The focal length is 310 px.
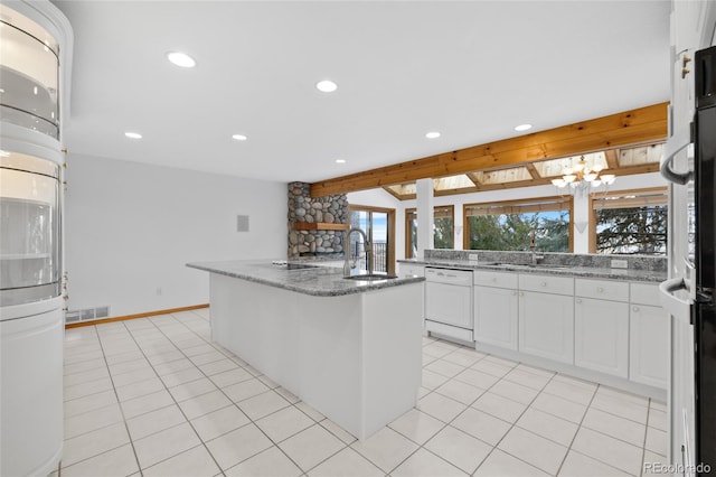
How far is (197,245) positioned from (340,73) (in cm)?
444

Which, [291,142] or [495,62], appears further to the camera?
[291,142]

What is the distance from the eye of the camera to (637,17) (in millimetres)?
1663

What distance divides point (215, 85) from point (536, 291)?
325cm

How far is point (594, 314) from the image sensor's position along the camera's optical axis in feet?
8.52

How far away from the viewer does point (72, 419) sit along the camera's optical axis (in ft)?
6.99

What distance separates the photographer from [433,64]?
209 centimetres

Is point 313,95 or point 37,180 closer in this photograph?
point 37,180

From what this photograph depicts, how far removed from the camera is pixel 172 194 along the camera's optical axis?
521 cm

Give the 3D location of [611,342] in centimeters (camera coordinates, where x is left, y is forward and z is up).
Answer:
(-203, 252, -83)

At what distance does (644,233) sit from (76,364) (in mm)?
8401

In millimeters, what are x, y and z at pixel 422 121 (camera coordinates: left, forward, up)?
(-635, 3102, 1154)

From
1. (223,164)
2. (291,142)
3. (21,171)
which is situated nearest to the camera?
(21,171)

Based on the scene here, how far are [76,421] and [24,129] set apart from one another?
6.16 feet

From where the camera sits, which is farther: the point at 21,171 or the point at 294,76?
the point at 294,76

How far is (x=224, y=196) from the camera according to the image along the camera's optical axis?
19.0 ft

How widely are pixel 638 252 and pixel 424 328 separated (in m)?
4.67

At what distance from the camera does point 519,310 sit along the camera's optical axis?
3.03 m

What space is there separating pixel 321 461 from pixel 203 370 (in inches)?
68.8

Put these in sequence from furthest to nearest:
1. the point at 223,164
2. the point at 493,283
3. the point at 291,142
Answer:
the point at 223,164 > the point at 291,142 > the point at 493,283

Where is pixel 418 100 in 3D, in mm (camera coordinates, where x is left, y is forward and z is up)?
(-513, 2641, 1162)

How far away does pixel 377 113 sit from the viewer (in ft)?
9.62

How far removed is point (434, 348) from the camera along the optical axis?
137 inches
